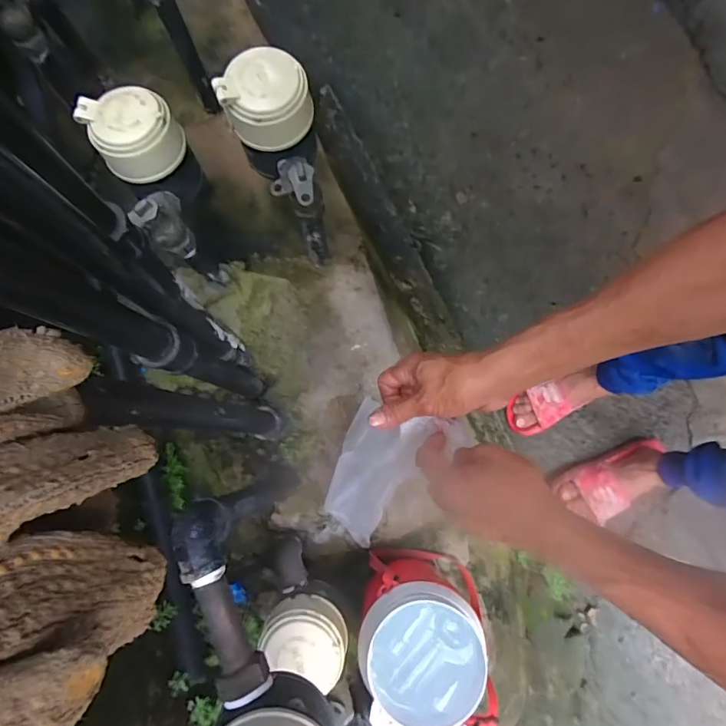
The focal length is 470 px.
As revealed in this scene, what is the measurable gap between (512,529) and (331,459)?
302 millimetres

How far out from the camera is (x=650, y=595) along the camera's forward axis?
0.937ft

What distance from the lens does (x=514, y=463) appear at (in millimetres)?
358

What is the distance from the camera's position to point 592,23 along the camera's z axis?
1.241 metres

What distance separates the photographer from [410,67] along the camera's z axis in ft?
3.923

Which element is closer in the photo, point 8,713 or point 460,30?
point 8,713

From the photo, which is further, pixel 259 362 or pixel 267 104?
pixel 259 362

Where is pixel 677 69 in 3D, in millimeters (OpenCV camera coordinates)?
(789, -737, 1191)

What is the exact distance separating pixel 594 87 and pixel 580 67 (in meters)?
0.063

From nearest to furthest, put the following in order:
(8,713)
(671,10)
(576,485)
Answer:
(8,713) → (576,485) → (671,10)

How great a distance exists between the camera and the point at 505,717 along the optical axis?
672mm

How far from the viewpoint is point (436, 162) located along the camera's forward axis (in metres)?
1.092

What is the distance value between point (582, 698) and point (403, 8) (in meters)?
1.601

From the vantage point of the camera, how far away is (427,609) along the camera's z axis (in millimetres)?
459

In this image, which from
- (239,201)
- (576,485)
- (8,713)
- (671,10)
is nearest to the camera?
(8,713)

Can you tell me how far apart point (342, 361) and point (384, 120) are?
2.564 ft

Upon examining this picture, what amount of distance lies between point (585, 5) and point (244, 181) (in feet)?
3.857

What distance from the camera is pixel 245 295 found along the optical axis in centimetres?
65.7

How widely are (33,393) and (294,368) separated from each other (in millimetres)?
489

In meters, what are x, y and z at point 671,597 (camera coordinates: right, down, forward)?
(0.182, 0.139, 0.280)

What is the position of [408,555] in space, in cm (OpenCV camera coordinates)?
(6.1, 25.7, 63.5)

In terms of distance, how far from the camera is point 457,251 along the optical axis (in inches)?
41.51

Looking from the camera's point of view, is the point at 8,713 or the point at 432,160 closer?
the point at 8,713
